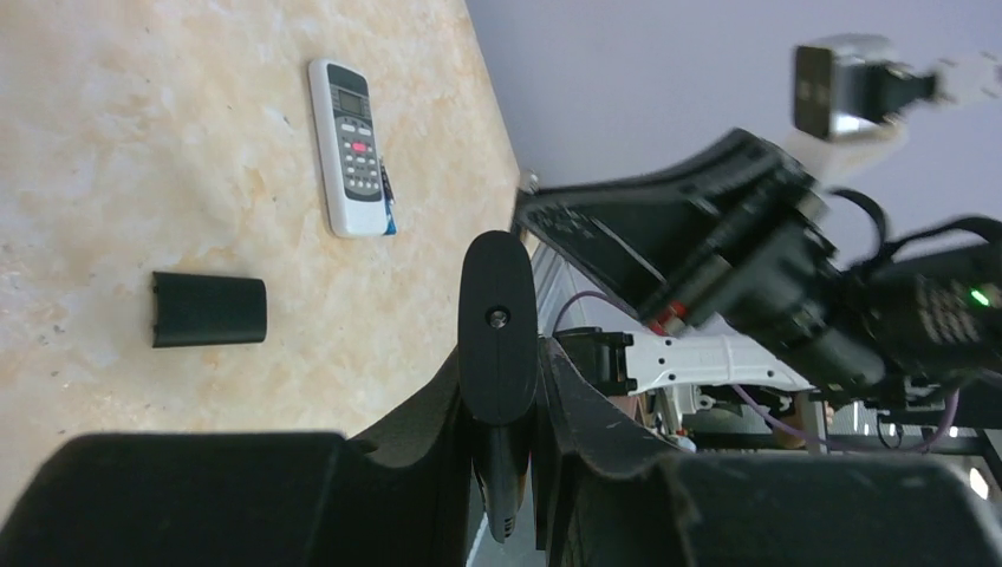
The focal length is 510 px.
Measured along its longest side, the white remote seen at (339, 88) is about 13.3cm.
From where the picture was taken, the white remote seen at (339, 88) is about 38.5cm away.
